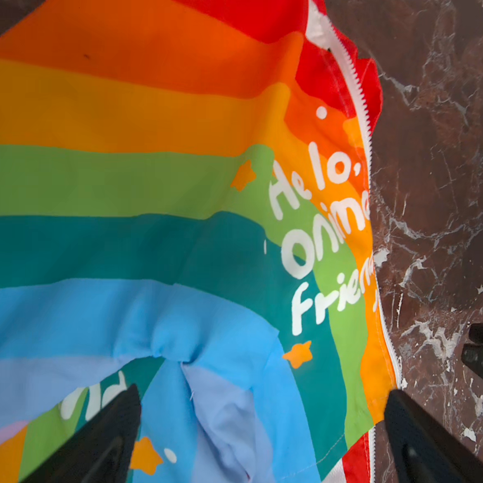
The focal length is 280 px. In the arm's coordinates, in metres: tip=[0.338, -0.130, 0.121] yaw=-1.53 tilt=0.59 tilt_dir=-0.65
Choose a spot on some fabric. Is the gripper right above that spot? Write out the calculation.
Fabric: pixel (118, 198)
Spot straight below the gripper: (220, 354)
Gap right in the image ≈ -0.047 m
Gap up in the image ≈ 0.075 m
Image right, in the arm's axes = (cos(yaw), sin(yaw)) = (cos(-1.53), sin(-1.53)) = (0.041, -0.999)
Image up, in the arm's axes = (-sin(yaw), cos(yaw)) = (0.999, 0.041)
Move = gap right × image right + gap up × image up = -0.047 × (0.041, -0.999) + 0.075 × (0.999, 0.041) = (0.073, 0.050) m
Target = tip + move = (0.338, -0.130) + (0.073, 0.050) = (0.411, -0.080) m
Distance to move = √(0.073² + 0.050²) = 0.088 m
Lined up (within 0.02 m)? 0.088 ≥ 0.02, so no
